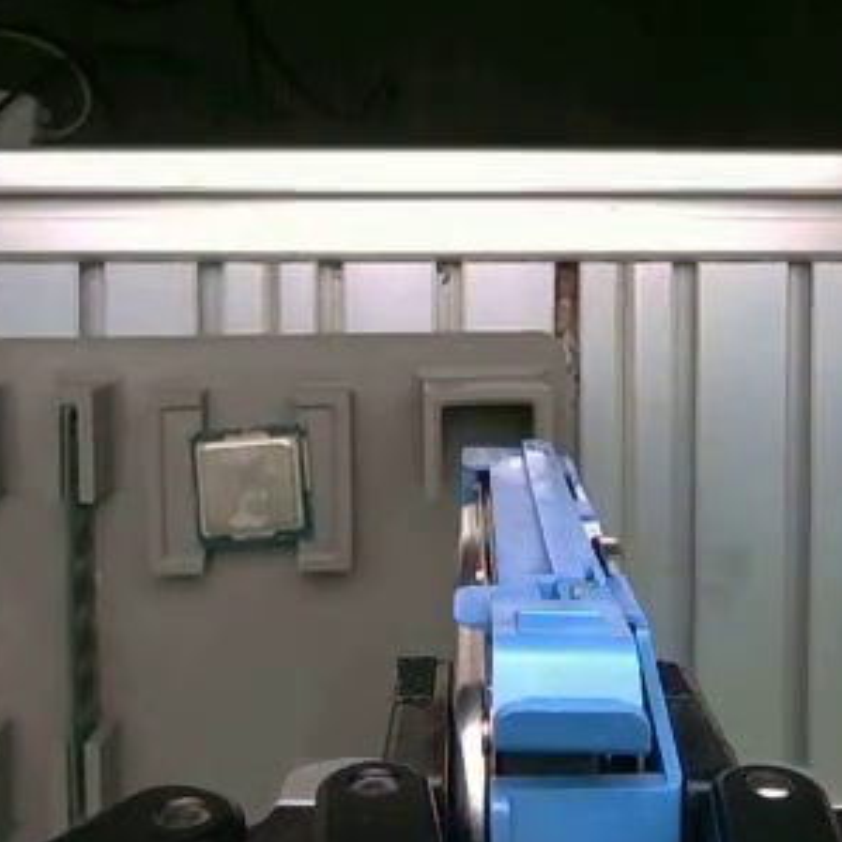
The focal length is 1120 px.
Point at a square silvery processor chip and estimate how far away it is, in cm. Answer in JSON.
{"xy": [246, 471], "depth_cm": 35.5}
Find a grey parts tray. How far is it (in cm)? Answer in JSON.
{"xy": [167, 620], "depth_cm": 36.6}
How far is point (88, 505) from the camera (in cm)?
35.7
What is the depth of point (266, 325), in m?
0.374
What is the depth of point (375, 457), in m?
0.367
